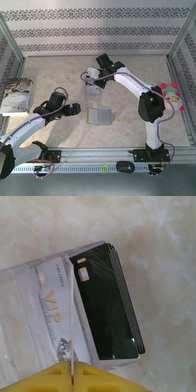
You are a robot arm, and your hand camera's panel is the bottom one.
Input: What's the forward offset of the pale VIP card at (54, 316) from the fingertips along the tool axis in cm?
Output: Approximately 8.5 cm.
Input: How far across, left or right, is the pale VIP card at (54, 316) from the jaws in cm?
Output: Left by 1.3 cm.
